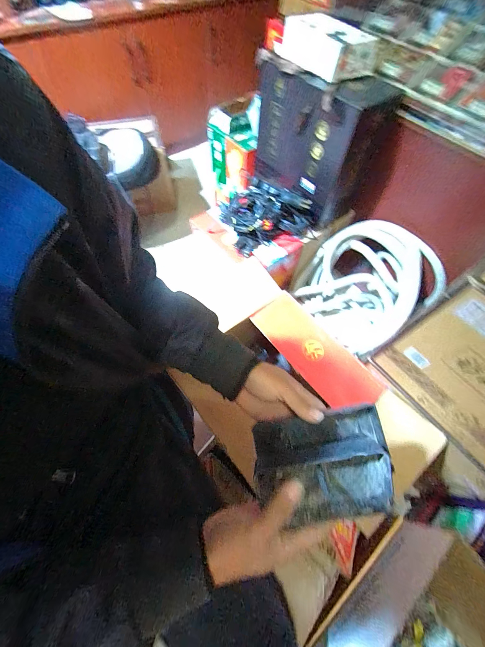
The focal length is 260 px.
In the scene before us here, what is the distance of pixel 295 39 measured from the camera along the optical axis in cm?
73.6

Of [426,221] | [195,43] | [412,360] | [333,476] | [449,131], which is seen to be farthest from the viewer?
[195,43]

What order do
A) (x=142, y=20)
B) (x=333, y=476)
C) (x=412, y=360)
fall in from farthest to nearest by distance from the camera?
(x=142, y=20)
(x=412, y=360)
(x=333, y=476)

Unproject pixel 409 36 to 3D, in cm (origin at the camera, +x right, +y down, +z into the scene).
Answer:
(44.7, -76.8, 68.2)

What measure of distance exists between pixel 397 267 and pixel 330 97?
547 millimetres

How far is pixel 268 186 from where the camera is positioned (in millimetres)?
847

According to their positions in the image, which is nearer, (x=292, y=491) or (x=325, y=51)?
(x=292, y=491)

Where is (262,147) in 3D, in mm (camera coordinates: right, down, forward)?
(72, -613, 891)

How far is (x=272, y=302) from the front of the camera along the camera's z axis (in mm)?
755

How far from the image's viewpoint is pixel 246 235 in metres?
0.839

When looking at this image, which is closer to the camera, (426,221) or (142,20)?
(426,221)

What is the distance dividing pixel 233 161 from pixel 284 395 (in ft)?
3.293

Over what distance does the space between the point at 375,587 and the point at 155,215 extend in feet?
4.774

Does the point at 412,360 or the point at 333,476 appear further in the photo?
the point at 412,360

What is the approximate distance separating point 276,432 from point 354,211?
0.938 m

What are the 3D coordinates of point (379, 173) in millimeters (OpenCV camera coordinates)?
(446, -491, 834)

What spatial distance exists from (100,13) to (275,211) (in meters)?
1.132

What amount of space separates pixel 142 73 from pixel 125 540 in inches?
66.13

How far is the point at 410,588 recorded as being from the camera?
1.316 ft

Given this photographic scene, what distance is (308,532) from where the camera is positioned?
0.949 ft

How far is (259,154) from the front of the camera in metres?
0.917

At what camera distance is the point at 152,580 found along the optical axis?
263 millimetres

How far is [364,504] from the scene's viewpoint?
308mm
